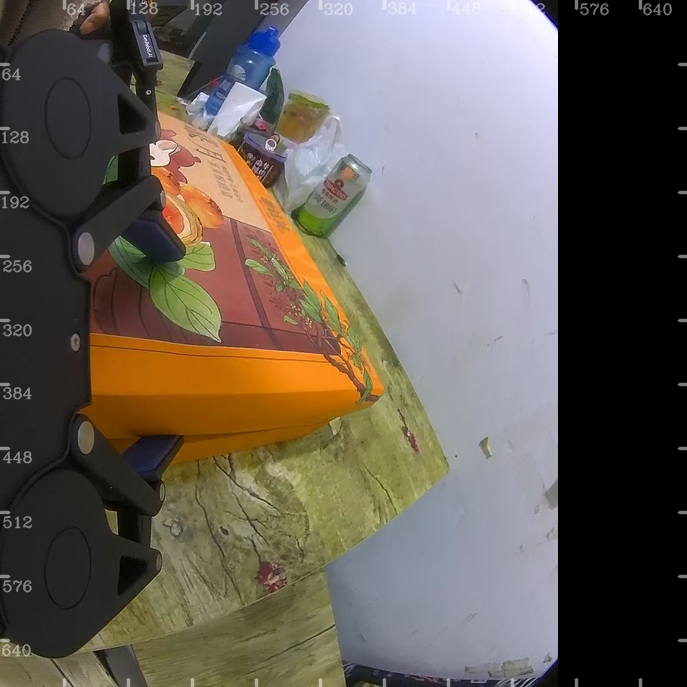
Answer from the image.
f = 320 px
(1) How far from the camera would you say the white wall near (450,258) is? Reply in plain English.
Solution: Around 39.3 centimetres.
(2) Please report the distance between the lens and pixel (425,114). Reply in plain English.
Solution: Pixel (425,114) sits about 38.6 centimetres away.
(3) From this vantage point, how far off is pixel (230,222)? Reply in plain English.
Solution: That's 20.2 centimetres.
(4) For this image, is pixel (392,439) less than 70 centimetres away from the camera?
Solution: yes
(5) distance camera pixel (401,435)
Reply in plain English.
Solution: Pixel (401,435) sits about 36.5 centimetres away.
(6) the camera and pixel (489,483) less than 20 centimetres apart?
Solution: no
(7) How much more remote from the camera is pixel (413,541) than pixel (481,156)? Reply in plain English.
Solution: Depth difference is 8.5 centimetres.
